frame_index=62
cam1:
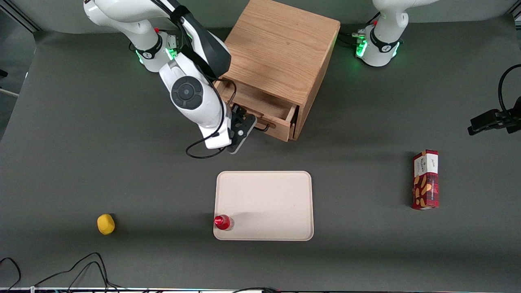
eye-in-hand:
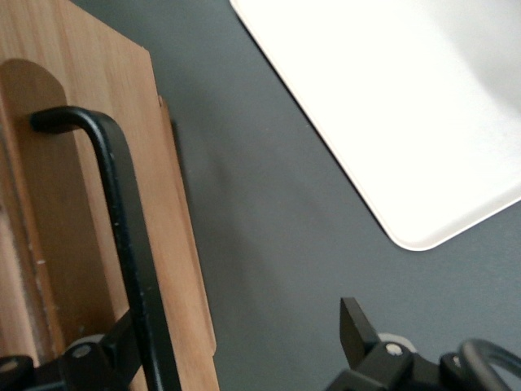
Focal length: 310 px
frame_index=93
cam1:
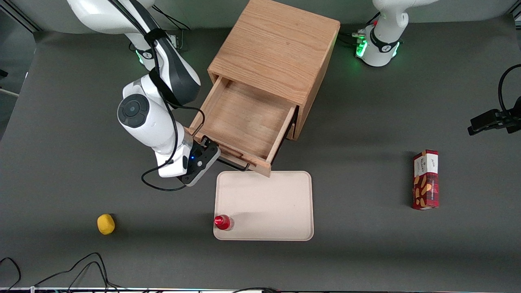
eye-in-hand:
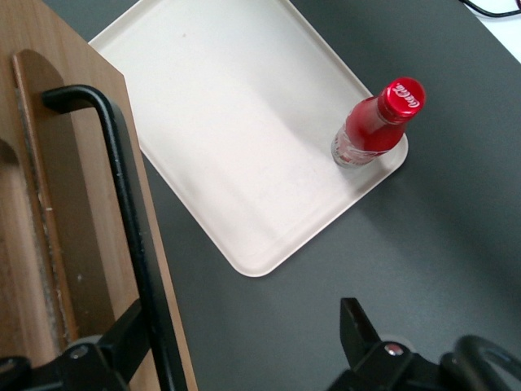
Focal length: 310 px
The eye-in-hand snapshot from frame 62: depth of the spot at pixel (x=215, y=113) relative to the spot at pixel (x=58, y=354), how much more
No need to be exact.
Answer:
~273 millimeters
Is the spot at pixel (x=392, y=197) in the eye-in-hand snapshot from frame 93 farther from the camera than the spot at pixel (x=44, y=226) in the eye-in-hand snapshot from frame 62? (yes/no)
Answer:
yes
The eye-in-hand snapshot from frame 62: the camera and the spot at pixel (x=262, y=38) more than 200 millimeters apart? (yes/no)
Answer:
yes
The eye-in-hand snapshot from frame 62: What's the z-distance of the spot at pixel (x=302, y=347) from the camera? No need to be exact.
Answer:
~402 millimeters
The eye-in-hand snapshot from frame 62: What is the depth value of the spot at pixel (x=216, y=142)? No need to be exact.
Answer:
~393 millimeters
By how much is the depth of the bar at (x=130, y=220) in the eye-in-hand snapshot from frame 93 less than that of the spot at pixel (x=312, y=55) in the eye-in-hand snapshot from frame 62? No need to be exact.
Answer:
235 millimeters
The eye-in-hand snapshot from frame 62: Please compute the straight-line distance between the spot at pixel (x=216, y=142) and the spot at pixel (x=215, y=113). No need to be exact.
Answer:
~35 millimeters
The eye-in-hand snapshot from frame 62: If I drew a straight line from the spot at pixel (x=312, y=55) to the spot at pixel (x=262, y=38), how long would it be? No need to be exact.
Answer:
~62 millimeters
